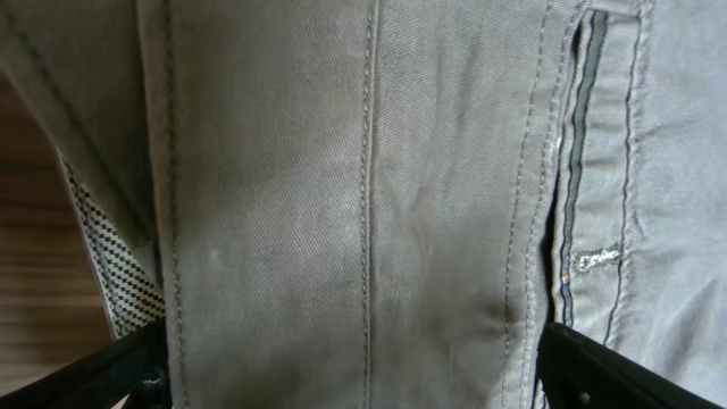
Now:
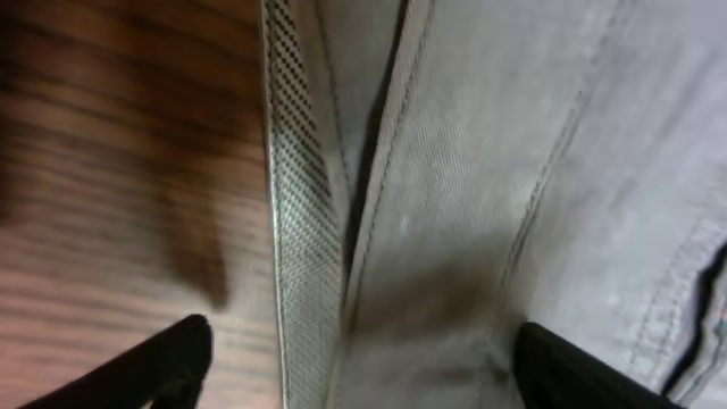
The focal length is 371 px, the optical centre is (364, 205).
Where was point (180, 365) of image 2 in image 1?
on the gripper
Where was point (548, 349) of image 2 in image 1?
on the gripper
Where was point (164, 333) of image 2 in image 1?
on the gripper
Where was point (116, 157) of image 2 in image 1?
out of view
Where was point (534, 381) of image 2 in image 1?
on the gripper
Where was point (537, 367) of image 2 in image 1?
on the gripper
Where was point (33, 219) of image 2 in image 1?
out of view
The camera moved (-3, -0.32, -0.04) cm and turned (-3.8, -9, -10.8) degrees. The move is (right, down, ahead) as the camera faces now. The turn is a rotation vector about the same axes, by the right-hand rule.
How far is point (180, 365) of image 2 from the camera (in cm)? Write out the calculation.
Match in image 1: it moves with the camera, so can't triangulate
Depth ≈ 8.0 cm
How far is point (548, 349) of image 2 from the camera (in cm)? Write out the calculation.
Match in image 1: it moves with the camera, so can't triangulate
Depth ≈ 7.9 cm
